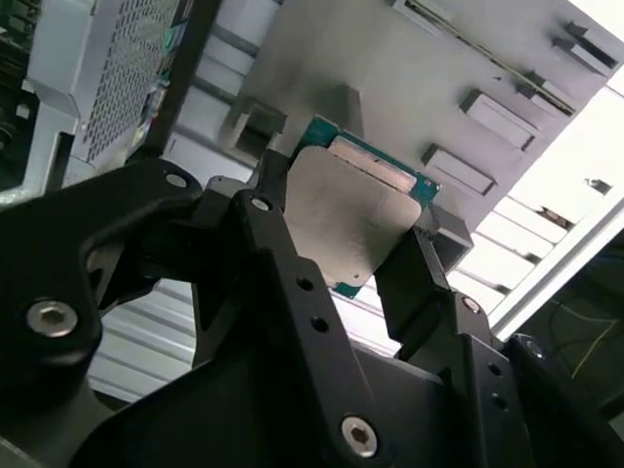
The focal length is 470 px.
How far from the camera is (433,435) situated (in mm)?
79

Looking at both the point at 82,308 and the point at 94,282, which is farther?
the point at 94,282

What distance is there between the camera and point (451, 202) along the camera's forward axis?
37.2 centimetres

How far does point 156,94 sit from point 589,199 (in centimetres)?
34.0

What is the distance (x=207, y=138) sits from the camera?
1.174ft

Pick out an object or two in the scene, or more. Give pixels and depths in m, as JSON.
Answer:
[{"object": "cpu", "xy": [355, 219], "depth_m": 0.146}]

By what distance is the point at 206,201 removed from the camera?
11.4cm

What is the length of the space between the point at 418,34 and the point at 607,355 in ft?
5.382

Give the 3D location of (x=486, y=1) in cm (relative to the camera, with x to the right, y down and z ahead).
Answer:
(11.2, -15.0, 29.5)

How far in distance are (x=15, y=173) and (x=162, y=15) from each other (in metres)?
0.143

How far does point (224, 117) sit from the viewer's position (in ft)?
1.143

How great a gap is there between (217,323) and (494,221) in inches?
13.27

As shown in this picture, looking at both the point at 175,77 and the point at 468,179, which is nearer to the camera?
the point at 175,77

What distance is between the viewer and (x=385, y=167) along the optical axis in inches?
5.46

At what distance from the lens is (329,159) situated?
0.136m

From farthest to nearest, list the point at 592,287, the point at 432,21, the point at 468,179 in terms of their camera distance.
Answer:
the point at 592,287 > the point at 468,179 > the point at 432,21

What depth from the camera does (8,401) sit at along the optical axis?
0.185ft

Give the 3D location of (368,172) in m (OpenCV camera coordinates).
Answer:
(0.017, -0.018, 0.139)
